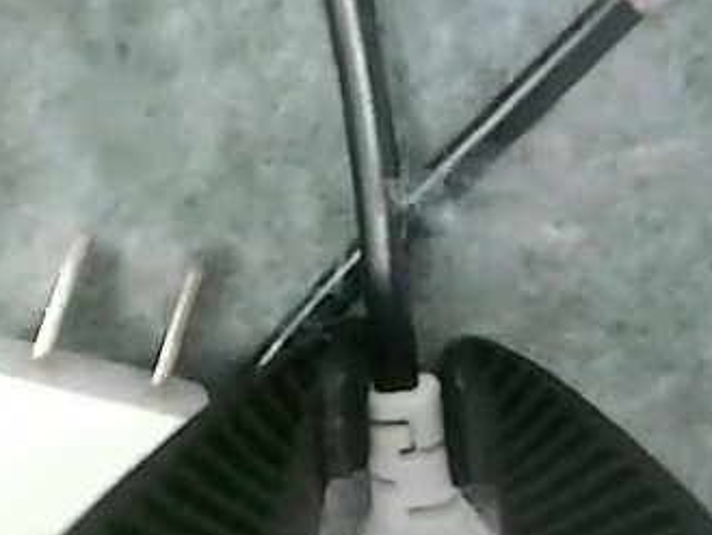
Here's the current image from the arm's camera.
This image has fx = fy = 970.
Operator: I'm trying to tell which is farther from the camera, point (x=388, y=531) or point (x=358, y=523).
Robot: point (x=358, y=523)
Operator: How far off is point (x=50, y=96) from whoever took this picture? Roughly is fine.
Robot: about 11 centimeters
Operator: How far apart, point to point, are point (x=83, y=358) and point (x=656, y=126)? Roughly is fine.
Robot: about 8 centimeters
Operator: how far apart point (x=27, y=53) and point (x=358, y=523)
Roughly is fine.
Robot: about 8 centimeters
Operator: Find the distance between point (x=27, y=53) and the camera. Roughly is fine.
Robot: about 11 centimeters
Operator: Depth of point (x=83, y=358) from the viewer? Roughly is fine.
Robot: about 12 centimeters
